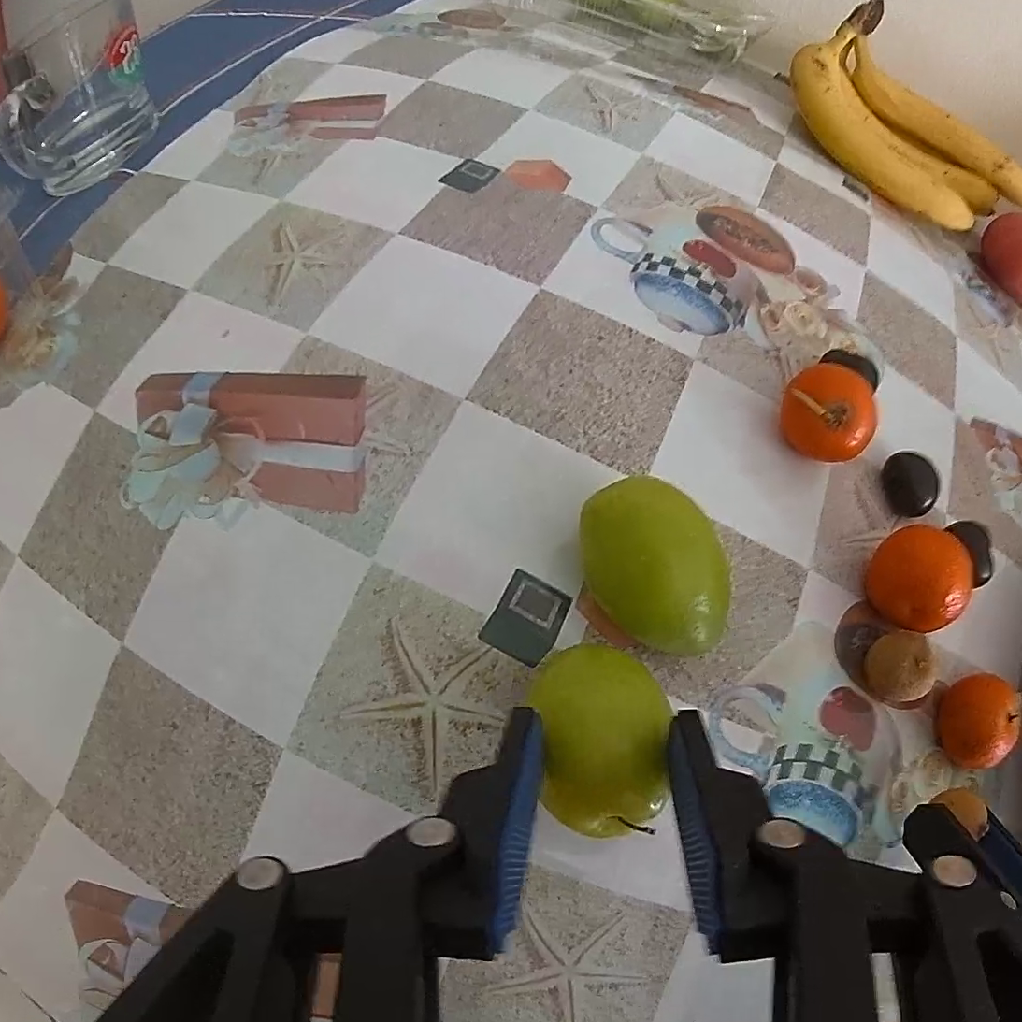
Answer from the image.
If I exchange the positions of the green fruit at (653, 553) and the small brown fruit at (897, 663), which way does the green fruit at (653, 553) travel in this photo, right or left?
right
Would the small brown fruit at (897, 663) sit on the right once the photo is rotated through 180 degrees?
no
